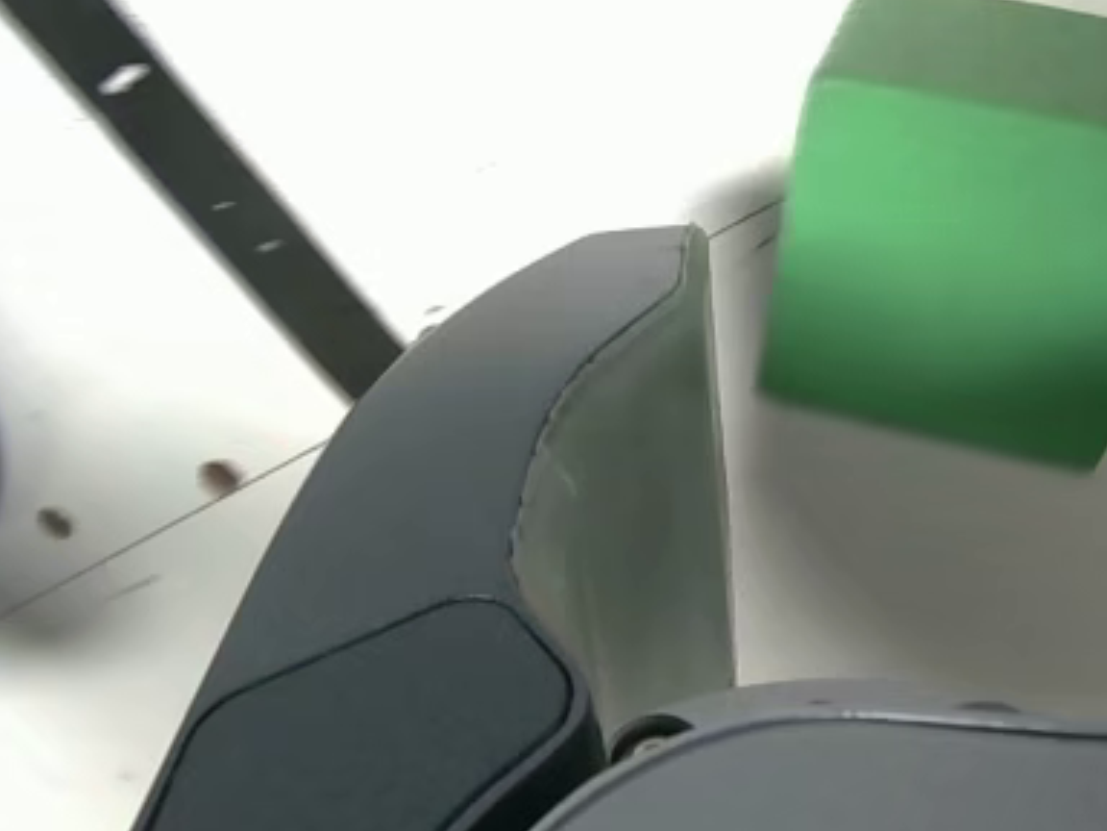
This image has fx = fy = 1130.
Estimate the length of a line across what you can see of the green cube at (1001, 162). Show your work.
Real size ≈ 5.2 cm
Opposite edges: (944, 436), (1035, 7)
Size in pixels = √((1035 - 944)² + (436 - 7)²) = 439 px
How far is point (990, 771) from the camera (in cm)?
5.7
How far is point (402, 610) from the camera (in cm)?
7.5
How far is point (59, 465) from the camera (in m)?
0.232
